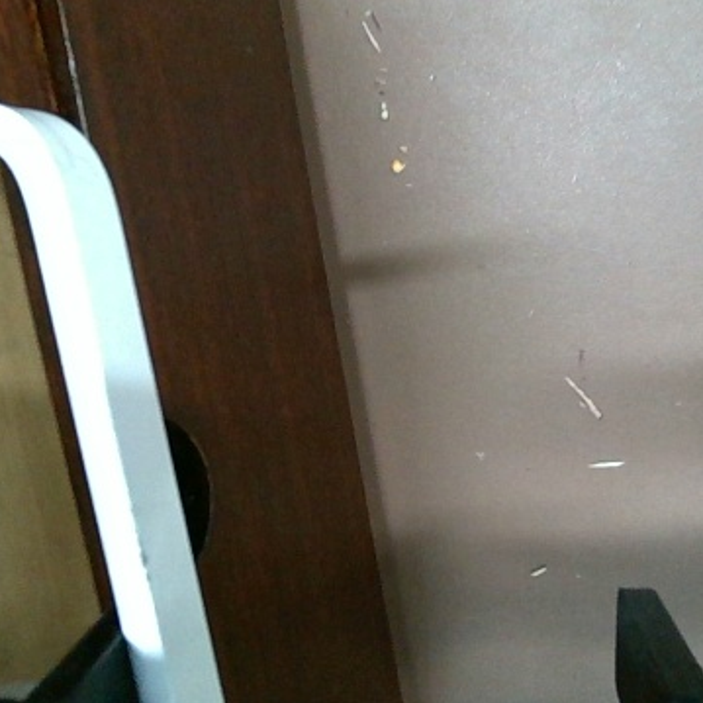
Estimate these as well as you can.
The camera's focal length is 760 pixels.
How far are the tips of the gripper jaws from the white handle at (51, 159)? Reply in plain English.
The distance separating the white handle at (51, 159) from the fingertips is 111 millimeters.
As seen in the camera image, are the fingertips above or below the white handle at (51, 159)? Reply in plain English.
The fingertips appear below the white handle at (51, 159) in the camera image.
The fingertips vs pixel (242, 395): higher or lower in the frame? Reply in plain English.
The fingertips are lower in the frame.
